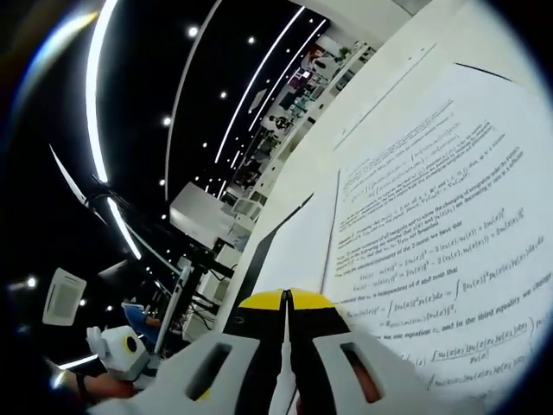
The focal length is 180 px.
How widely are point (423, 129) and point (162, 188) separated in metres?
4.755

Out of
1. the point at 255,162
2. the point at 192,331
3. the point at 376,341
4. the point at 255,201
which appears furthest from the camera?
the point at 255,162

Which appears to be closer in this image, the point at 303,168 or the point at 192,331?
the point at 303,168

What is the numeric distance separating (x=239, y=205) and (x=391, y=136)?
325.9cm

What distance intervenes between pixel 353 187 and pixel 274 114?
573.8cm

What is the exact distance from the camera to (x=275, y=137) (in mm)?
5186

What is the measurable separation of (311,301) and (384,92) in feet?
1.169

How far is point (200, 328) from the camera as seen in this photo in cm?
121.9

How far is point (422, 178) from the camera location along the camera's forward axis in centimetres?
9.6

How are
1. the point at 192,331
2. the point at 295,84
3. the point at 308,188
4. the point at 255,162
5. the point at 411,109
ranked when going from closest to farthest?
the point at 411,109
the point at 308,188
the point at 192,331
the point at 295,84
the point at 255,162

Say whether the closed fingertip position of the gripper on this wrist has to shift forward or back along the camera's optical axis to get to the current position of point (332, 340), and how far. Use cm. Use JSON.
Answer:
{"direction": "back", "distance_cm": 6.8}

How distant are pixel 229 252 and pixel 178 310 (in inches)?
66.71

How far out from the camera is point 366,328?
3.03 inches

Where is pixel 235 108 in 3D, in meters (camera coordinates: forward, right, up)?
(4.436, -1.352, 2.903)

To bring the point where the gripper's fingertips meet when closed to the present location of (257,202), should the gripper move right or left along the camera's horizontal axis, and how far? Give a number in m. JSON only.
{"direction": "left", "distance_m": 0.466}

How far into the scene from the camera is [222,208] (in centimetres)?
392.6

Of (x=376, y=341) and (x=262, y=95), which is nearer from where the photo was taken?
(x=376, y=341)

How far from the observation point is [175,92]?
217.8 cm

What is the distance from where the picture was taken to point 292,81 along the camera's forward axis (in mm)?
3988

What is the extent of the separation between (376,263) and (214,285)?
6.438ft

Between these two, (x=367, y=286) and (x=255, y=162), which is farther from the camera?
(x=255, y=162)

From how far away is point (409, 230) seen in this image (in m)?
0.089

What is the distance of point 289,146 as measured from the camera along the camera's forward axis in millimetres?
2836

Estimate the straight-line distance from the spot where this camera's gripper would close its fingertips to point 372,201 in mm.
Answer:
101

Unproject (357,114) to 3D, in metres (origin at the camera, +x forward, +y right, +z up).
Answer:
(0.330, 0.158, 0.209)

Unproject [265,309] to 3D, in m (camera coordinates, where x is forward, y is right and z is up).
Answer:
(0.081, -0.009, -0.048)

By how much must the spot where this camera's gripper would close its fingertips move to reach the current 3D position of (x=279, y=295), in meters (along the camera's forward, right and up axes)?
(-0.028, -0.006, 0.014)
